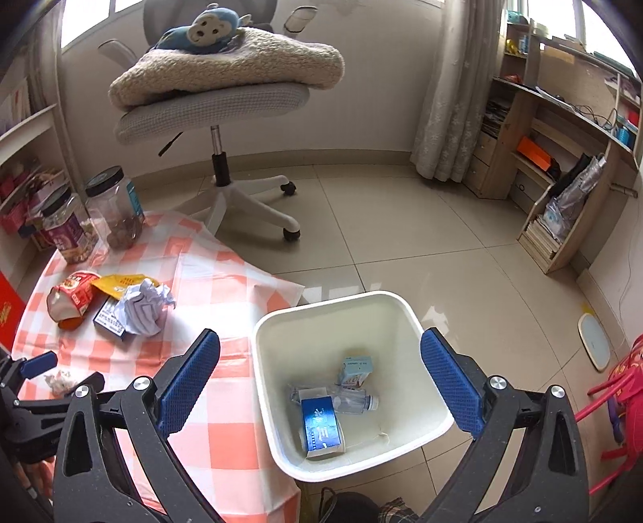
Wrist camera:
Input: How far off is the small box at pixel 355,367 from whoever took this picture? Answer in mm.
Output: roughly 421 mm
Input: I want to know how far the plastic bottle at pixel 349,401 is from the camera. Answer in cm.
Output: roughly 43.9 cm
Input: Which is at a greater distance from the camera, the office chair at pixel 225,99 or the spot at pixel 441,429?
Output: the office chair at pixel 225,99
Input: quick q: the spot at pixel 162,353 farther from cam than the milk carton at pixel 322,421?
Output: no
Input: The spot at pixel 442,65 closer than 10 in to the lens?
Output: no
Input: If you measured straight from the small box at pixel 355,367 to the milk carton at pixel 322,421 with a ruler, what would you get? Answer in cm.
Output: roughly 11.9 cm
